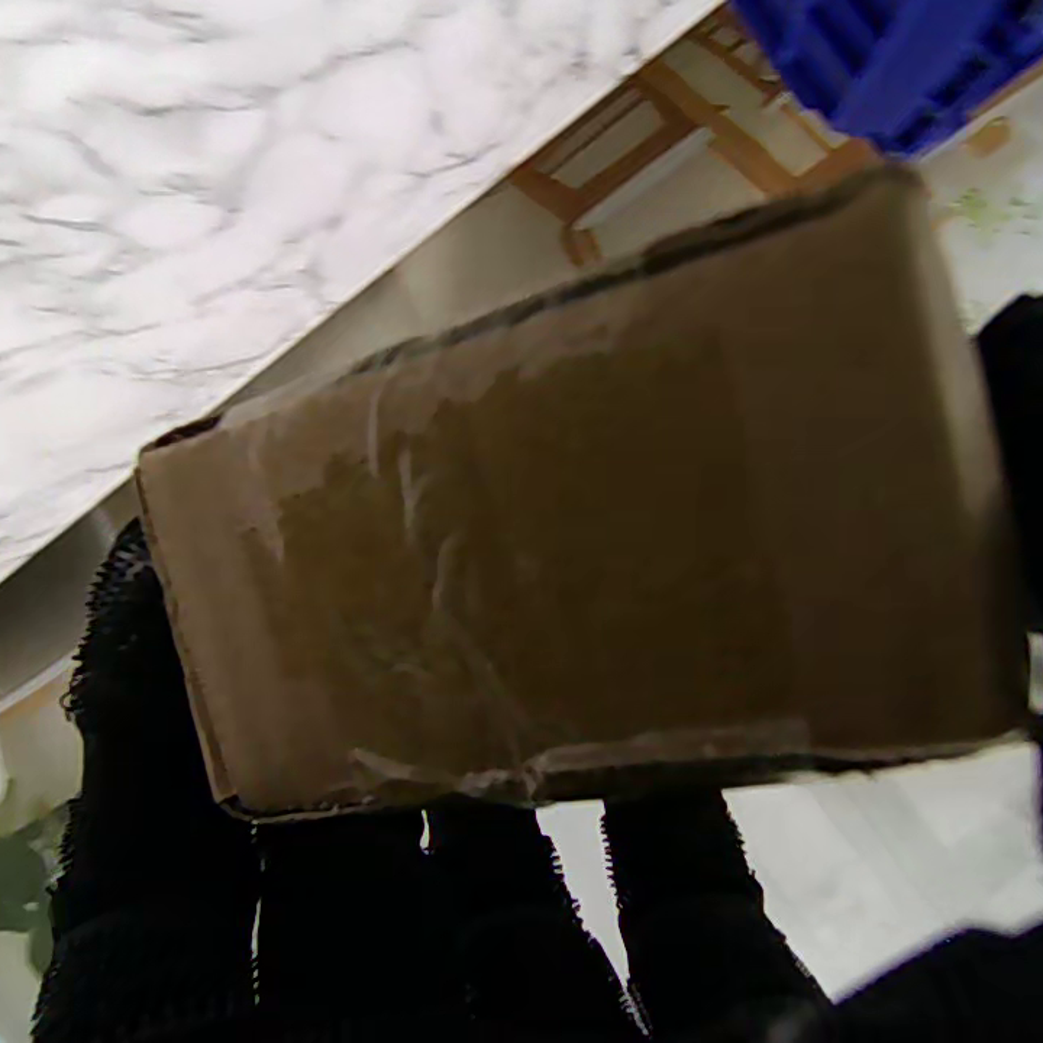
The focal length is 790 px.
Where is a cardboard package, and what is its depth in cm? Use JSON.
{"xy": [590, 555], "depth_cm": 7.0}
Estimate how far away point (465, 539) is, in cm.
7.3
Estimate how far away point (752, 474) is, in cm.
6.5
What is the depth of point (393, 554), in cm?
7.6
